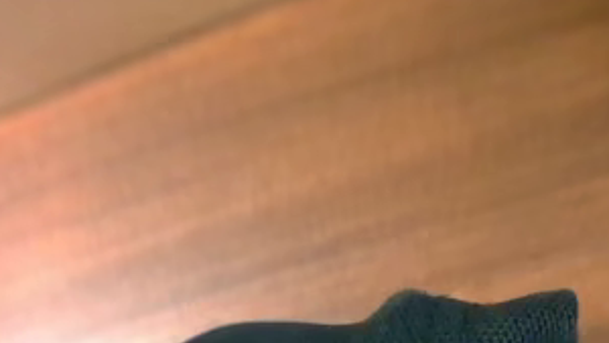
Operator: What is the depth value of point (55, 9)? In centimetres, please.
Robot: 54.3
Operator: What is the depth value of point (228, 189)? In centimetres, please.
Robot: 52.3
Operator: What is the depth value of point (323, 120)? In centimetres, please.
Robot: 51.2
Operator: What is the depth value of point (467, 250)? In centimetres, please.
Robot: 42.9
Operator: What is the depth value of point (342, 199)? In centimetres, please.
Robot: 48.1
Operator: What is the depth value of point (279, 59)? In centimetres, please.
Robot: 55.2
